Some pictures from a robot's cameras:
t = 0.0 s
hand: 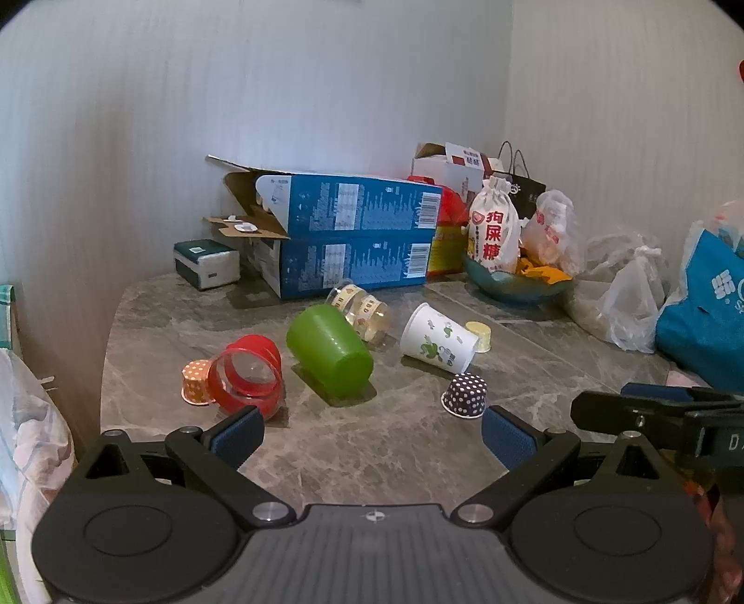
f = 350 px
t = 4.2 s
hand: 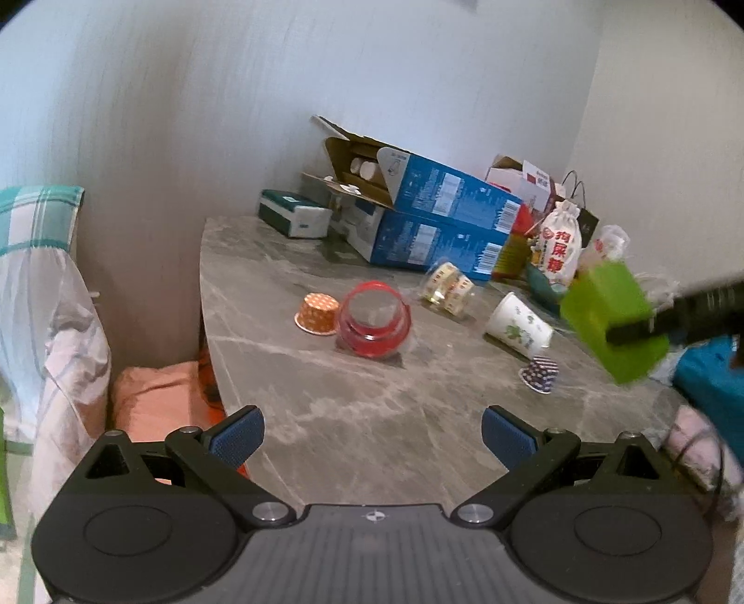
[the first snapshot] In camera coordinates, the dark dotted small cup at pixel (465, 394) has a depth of 0.330 m.
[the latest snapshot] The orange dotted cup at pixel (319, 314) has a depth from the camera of 0.344 m.
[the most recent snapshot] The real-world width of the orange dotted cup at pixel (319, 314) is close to 0.041 m.
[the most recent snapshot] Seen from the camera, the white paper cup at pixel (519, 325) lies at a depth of 0.425 m.
